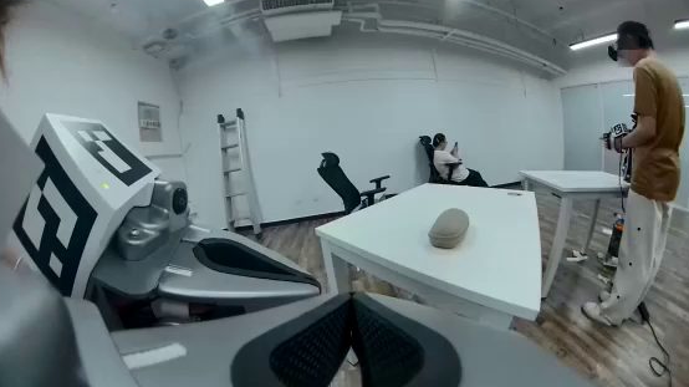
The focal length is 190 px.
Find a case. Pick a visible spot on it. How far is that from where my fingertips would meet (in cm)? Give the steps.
Where the fingertips would meet: pixel (342, 290), depth ~ 10.7 cm
Case: pixel (448, 227), depth ~ 40.7 cm
Forward = object depth - fingertip depth = 40.7 - 10.7 = 30.0 cm
Right of the fingertips ~ 22.3 cm
Down from the fingertips ~ 0.5 cm
Total distance = sqrt(forward**2 + right**2 + down**2) = sqrt(30.0**2 + 22.3**2 + 0.5**2) = 37.4 cm
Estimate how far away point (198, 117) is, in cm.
232.1
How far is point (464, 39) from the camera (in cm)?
215.0
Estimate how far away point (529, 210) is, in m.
0.508
